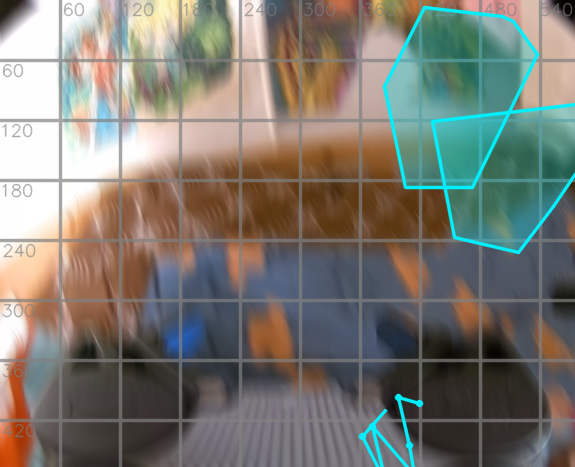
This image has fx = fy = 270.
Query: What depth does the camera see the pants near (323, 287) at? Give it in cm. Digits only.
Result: 29.7
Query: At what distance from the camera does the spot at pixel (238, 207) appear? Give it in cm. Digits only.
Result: 37.1
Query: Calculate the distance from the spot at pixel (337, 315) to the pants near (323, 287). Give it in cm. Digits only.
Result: 3.9
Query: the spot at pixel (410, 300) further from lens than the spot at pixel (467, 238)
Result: no
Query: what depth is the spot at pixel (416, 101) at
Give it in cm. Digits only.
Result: 48.0
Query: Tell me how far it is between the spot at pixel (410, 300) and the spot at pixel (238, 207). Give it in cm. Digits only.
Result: 25.8
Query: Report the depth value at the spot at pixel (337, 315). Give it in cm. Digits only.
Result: 27.0
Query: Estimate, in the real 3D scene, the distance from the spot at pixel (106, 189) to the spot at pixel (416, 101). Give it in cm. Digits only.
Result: 69.1
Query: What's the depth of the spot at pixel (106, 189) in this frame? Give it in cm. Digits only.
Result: 44.7
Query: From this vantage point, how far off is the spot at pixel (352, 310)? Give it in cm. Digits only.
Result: 27.6
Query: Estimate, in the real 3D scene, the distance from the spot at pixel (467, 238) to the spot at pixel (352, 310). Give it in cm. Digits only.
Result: 21.7
